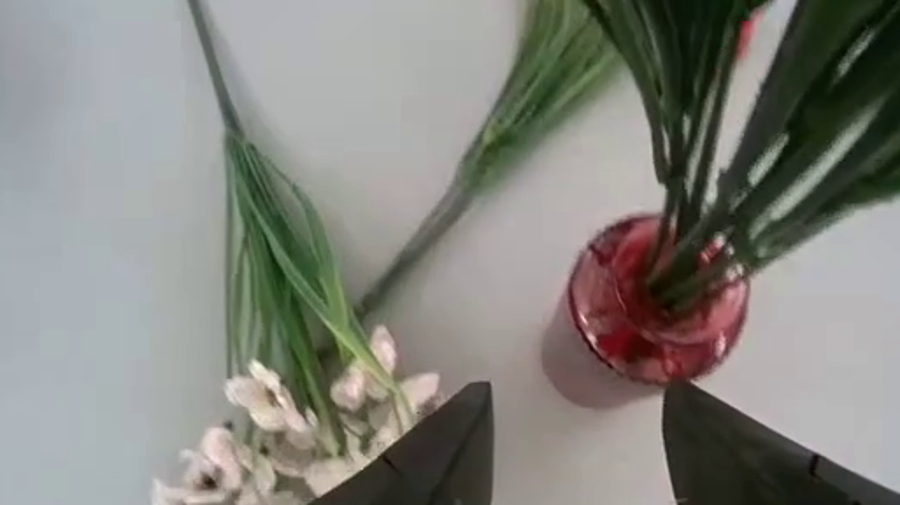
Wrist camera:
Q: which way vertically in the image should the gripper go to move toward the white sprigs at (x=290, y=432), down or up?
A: Down
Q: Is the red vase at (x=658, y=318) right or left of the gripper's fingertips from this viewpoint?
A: Right
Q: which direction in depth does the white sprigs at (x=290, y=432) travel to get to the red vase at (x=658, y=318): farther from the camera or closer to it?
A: Closer
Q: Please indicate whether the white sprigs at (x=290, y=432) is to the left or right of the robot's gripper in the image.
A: Left
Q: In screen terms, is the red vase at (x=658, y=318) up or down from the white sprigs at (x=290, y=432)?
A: Up
